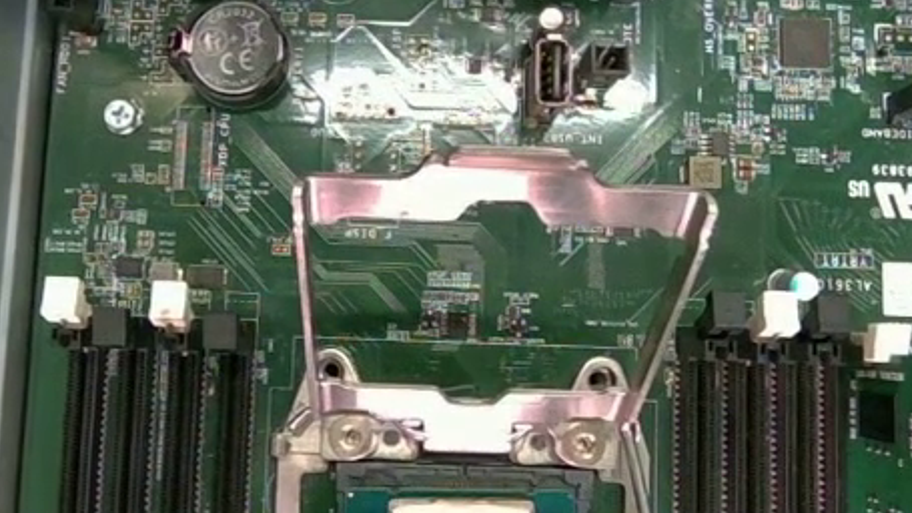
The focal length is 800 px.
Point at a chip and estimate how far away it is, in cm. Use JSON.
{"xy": [804, 37], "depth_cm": 17.2}
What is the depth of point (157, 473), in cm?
16.0
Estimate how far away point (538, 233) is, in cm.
16.7
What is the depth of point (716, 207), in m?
0.167
